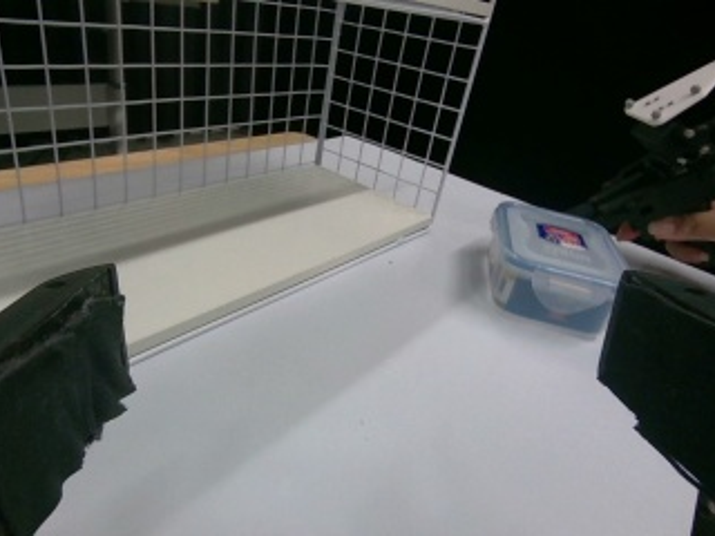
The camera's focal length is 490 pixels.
Q1. So how far is point (23, 246) from point (302, 423)? Give it in centimeters. Use a full sentence.
A1. A straight line from point (23, 246) to point (302, 423) would be 21.8 centimetres long.

Q2. Need depth of point (360, 353) from the camera. Give it in centimeters. Use a full sentence.
A2. The distance from the camera to point (360, 353) comes out to 29.9 centimetres.

Q3. What's the depth to point (23, 246)? Give it in centimeters. Use a full sentence.
A3. The z-distance from the camera to point (23, 246) is 29.8 centimetres.

Q4. From the camera's point of view, is point (226, 329) more than 21 centimetres away? (yes/no)
A4. Yes.

Q5. Please give distance of point (226, 329) from point (302, 150). Give it in centimeters. Use a full sentence.
A5. Measured point to point, point (226, 329) and point (302, 150) are 37.3 centimetres apart.

Q6. Compared with point (302, 150), is point (322, 246) closer to the camera? (yes/no)
A6. Yes.

Q7. Point (302, 423) and point (349, 302): which one is nearer to the camera? Use a full sentence.
A7. Point (302, 423) and point (349, 302) differ in depth, and the closer of them is point (302, 423).

